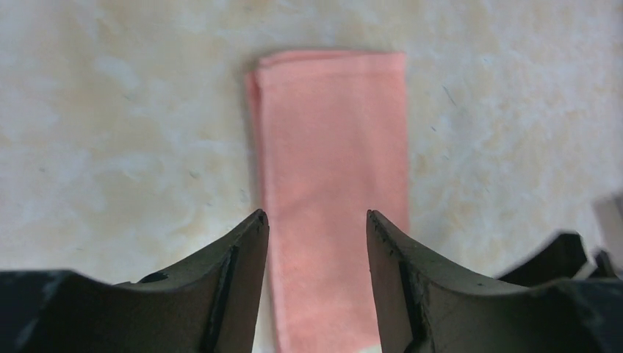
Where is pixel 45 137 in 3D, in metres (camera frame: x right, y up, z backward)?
(-0.157, 0.023, -0.182)

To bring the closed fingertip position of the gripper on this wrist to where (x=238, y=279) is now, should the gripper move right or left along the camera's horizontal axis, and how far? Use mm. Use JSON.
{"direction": "left", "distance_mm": 22}

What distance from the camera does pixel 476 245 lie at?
0.36 metres

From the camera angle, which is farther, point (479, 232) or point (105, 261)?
point (479, 232)

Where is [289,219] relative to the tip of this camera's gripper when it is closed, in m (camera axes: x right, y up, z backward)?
(-0.021, -0.015, -0.103)

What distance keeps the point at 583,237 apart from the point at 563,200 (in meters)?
0.09

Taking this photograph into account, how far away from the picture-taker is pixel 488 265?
37.3cm

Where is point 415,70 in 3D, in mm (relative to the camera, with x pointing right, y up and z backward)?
(92, 98, -294)

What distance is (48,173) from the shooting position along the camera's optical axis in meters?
0.18

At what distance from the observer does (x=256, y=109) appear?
0.766 ft

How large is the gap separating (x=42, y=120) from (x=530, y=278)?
0.31 metres

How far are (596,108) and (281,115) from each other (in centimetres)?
47.0

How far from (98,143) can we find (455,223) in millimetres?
327

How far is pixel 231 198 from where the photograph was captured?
23.1cm

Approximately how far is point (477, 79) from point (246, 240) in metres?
0.32

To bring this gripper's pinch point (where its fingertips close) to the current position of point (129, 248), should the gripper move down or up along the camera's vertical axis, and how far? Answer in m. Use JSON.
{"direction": "down", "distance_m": 0.027}

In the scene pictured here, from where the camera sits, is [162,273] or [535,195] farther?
[535,195]

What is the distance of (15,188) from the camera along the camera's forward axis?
17.8cm

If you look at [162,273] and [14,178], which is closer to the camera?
[162,273]

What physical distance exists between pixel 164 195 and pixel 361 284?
0.18m

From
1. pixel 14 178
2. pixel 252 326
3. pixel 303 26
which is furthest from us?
pixel 303 26

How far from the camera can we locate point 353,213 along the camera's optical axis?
10.97 inches

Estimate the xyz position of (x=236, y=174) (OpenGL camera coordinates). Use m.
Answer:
(-0.058, 0.001, -0.232)

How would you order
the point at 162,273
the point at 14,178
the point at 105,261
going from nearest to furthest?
the point at 162,273 → the point at 14,178 → the point at 105,261

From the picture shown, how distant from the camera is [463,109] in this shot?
1.074ft

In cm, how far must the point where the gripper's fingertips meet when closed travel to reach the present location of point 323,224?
11.8

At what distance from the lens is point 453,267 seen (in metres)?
0.08
